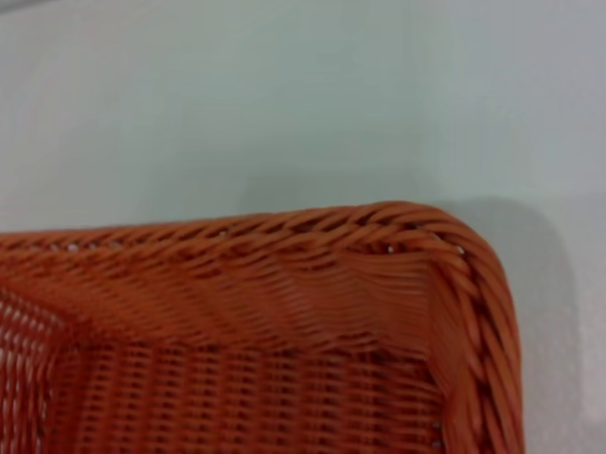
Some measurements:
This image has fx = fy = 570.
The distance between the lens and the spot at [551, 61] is 11.1 inches.
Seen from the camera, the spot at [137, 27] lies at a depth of 16.2 inches.
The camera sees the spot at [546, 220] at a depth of 10.1 inches.
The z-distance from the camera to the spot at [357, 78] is 12.8 inches.
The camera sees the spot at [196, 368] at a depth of 11.1 inches.
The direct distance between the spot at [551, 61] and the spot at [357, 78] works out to 4.0 inches.
